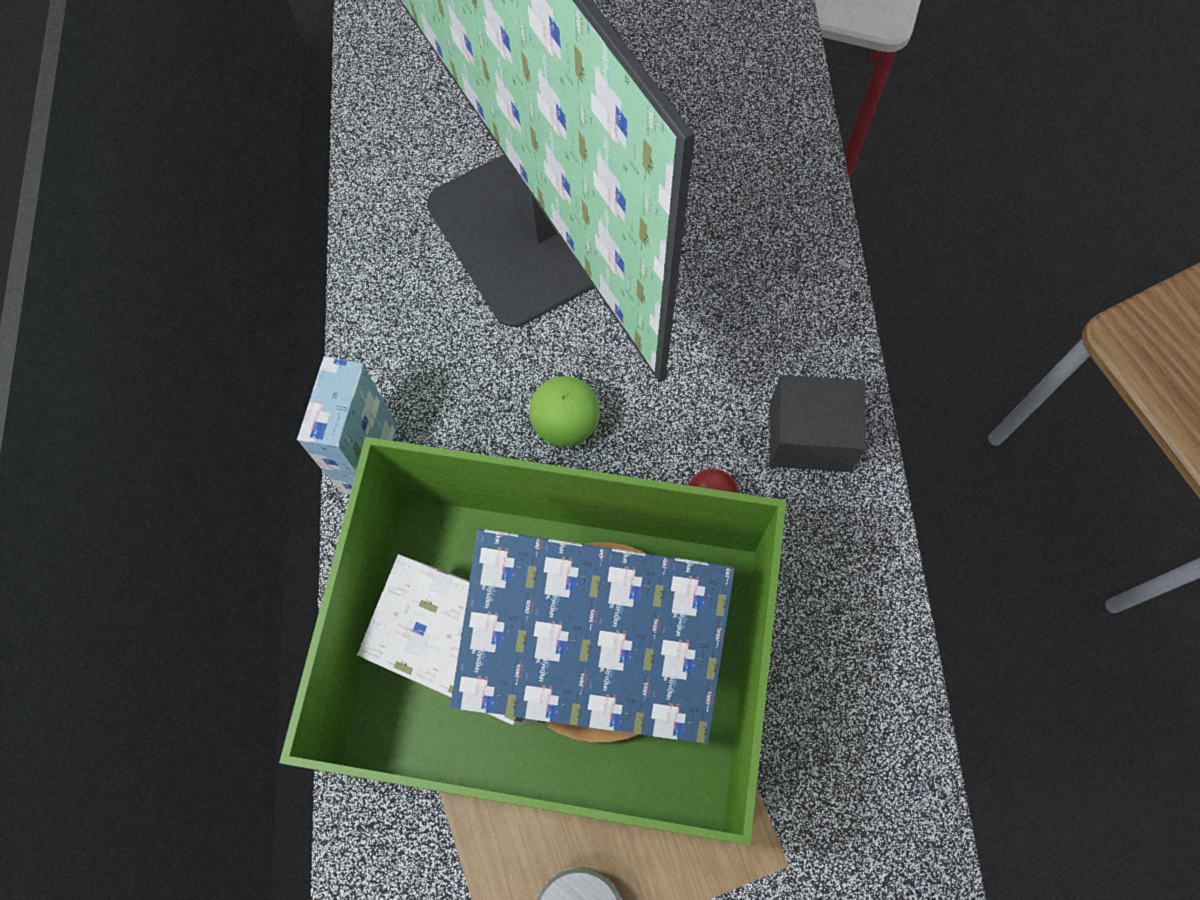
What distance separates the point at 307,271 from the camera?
7.095ft

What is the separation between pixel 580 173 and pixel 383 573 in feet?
1.54

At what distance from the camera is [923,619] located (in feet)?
3.46

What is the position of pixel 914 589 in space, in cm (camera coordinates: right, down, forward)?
(33.5, 14.8, 106.7)

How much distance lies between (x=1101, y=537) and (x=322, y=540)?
1525 mm

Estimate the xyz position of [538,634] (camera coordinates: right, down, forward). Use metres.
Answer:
(-0.055, 0.164, 0.893)

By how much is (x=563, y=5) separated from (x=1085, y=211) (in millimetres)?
1847

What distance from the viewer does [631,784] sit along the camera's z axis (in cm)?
99.8

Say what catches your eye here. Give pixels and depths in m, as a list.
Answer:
- book (592,636): 0.896 m

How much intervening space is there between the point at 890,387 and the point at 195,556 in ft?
4.43

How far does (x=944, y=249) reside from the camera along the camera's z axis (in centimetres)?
216.2

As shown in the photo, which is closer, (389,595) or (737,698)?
(389,595)

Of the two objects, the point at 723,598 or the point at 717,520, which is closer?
the point at 723,598

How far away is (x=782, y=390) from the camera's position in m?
1.07

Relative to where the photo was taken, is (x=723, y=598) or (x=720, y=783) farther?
(x=720, y=783)

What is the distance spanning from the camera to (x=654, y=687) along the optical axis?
89.9 cm

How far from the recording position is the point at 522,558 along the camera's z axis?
35.16 inches

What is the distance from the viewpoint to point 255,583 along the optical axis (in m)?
1.76
